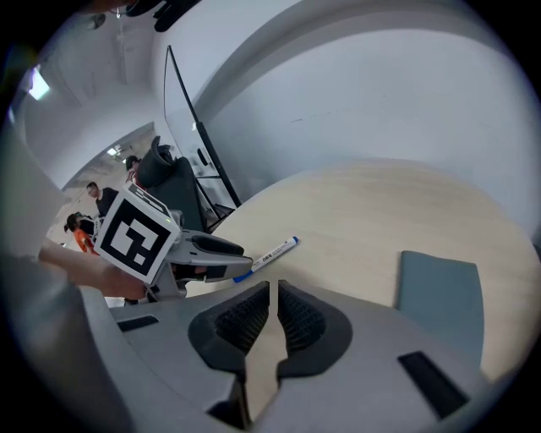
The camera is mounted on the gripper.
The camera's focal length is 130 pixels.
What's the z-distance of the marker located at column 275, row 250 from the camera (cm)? Approx. 24.2 cm.
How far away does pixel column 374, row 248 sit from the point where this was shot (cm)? Approx. 18.3 cm.
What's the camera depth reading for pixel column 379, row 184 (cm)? Approx. 31.4 cm.
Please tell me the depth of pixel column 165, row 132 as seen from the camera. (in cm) Approx. 177.0 cm.
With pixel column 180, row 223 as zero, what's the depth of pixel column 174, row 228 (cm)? Approx. -6.2 cm.
